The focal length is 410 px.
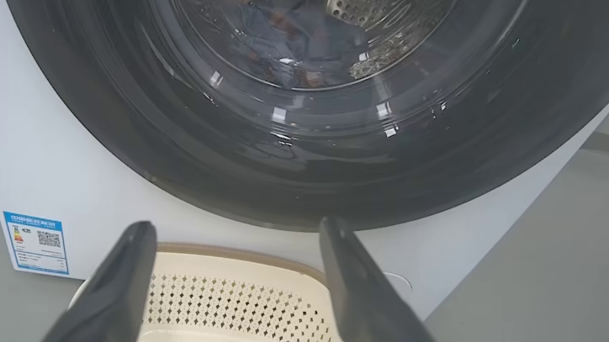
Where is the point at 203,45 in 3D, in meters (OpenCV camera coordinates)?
(-0.087, -0.109, 0.346)

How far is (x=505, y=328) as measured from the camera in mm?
703

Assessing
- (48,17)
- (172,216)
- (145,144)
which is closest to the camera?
(48,17)

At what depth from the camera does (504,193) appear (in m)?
0.470

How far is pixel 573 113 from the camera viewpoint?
0.356 meters

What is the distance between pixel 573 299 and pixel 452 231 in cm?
47.0

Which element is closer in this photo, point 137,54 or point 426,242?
point 137,54

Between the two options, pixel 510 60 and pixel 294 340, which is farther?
pixel 294 340

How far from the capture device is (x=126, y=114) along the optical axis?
32.3 centimetres

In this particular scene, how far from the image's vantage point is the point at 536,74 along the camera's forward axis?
0.343 metres

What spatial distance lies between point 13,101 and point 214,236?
25.0 centimetres

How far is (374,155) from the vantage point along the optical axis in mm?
392

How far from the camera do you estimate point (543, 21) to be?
1.064 ft

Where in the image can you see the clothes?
(293, 44)

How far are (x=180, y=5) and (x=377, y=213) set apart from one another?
0.853 feet

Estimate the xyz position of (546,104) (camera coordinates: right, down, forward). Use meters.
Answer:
(0.194, -0.054, 0.353)

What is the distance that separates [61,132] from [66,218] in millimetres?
122

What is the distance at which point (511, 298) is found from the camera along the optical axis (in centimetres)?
76.0
